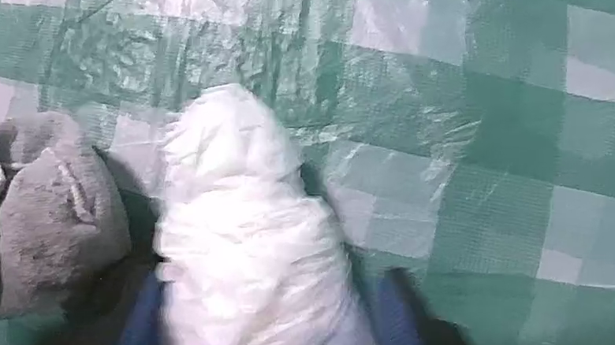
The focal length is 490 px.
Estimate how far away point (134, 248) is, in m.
0.15
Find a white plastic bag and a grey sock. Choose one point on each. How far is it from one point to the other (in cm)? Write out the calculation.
White plastic bag: at (265, 324), depth ≈ 10.1 cm
Grey sock: at (42, 211), depth ≈ 11.1 cm
Offset across the image ≈ 6.0 cm
Depth offset = 11.1 − 10.1 = 1.0 cm
Straight-line distance = √(offset across the image² + depth offset²) = √(6.0² + 1.0²) = 6.1 cm
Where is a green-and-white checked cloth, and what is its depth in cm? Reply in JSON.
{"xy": [580, 72], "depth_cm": 12.6}
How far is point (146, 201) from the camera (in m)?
0.15
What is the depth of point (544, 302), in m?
0.12
